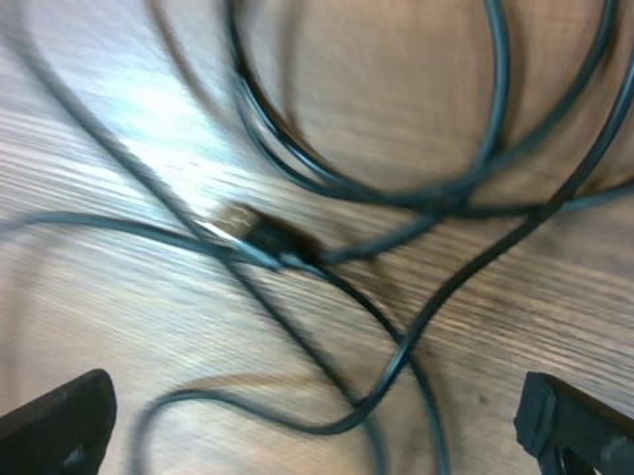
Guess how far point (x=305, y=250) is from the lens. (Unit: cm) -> 13.7 centimetres
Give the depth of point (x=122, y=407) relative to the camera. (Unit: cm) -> 16.1 centimetres
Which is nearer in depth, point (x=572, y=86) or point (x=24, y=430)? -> point (x=24, y=430)
